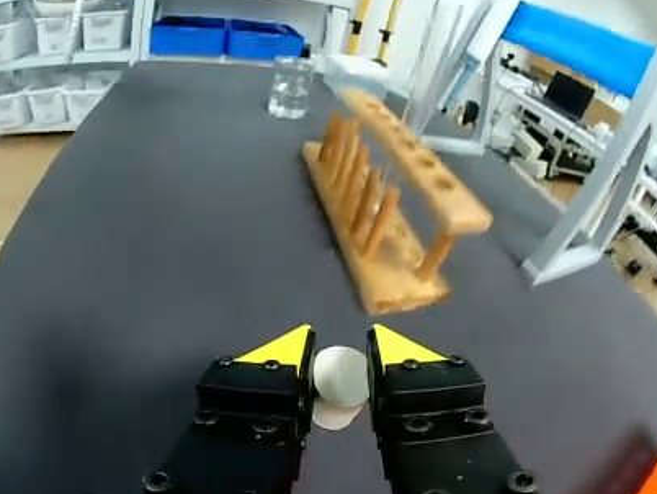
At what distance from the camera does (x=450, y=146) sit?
51.9 centimetres

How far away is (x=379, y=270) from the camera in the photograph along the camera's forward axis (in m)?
0.260

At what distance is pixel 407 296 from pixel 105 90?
1974 millimetres

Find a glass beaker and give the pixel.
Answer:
(290, 87)

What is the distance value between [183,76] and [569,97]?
2.187 metres

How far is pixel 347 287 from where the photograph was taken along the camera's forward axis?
0.857 ft

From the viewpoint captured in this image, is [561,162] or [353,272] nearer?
[353,272]

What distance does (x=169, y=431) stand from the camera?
15.1 centimetres

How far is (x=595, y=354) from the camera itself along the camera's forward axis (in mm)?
240

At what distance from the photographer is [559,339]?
0.822 feet

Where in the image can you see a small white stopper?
(340, 375)

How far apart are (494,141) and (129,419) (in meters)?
3.078

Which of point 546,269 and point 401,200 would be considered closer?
point 546,269

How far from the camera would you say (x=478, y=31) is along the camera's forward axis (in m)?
0.347

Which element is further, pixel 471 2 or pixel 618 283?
pixel 471 2

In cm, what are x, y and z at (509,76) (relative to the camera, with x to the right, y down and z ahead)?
(119.0, -109.5, 183.6)

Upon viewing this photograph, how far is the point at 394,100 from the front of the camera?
0.679 metres

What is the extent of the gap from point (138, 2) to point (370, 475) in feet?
6.576

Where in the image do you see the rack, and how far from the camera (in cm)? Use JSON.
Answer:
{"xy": [391, 202], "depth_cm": 23.2}

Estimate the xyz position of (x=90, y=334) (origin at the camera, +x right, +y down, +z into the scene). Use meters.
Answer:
(-0.150, 0.060, 0.176)
